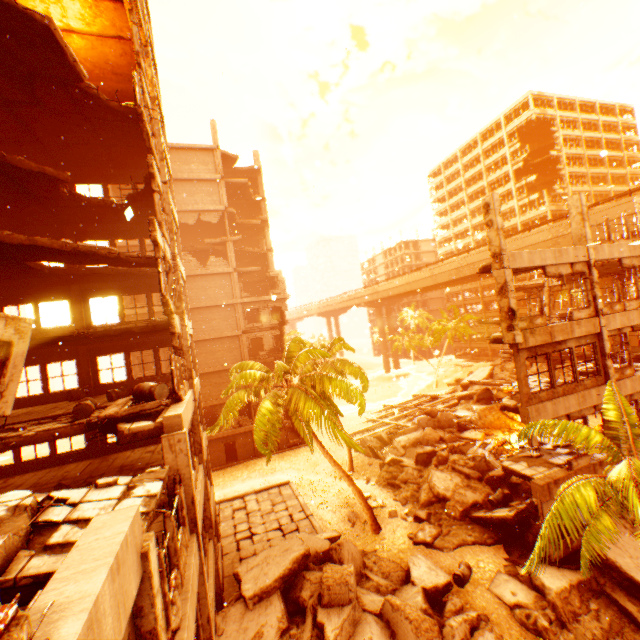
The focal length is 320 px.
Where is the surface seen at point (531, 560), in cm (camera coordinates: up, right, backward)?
(-536, 472, -714)

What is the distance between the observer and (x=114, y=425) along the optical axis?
30.1 feet

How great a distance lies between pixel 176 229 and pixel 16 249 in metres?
8.12

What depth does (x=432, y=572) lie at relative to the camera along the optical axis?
1311 cm

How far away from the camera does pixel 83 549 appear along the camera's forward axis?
294 centimetres

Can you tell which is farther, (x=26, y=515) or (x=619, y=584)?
(x=619, y=584)

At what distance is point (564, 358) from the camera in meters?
26.0

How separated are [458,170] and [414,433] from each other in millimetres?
57038

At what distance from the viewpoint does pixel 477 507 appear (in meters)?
17.1

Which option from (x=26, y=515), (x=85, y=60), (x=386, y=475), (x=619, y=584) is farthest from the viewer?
(x=386, y=475)

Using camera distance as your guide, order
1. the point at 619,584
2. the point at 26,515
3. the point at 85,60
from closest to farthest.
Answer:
the point at 26,515 < the point at 619,584 < the point at 85,60

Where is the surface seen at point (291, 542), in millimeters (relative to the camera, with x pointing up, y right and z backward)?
(-9425, -1207, -13555)

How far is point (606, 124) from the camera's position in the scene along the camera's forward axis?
5425 centimetres

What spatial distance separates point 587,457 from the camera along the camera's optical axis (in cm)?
1351

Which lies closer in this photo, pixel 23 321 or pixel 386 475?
pixel 23 321

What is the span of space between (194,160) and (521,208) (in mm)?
54736

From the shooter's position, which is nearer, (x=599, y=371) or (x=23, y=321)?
(x=23, y=321)

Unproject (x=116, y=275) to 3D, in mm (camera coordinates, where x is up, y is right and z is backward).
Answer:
(2141, -9792, -15398)

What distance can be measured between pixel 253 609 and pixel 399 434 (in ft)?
67.1

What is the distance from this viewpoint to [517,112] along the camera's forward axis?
175 feet

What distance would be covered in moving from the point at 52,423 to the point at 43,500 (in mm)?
7091

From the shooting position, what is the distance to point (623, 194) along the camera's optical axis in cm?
2778

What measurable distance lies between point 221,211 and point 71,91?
20762 millimetres
